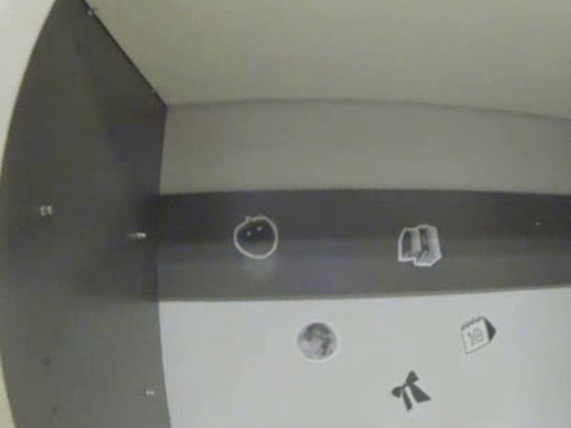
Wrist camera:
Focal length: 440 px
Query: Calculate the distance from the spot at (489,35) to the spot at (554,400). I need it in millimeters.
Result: Just about 497 millimeters.
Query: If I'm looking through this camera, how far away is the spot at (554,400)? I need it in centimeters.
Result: Around 42.6 centimeters.
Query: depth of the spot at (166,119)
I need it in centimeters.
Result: Its depth is about 48.9 centimeters.
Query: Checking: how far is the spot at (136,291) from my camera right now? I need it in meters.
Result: 0.398 meters or so.
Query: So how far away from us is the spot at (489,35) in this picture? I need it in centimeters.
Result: I'd estimate 32.2 centimeters.
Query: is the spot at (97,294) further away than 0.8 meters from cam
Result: No.
